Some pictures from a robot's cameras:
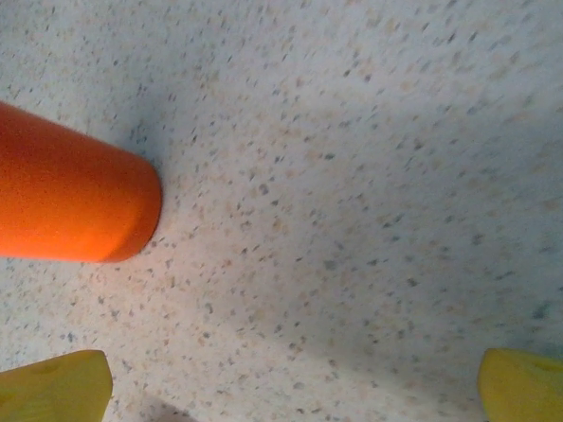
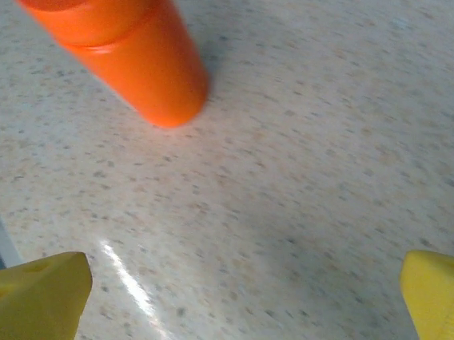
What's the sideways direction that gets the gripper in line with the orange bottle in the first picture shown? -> left
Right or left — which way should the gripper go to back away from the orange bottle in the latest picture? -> right
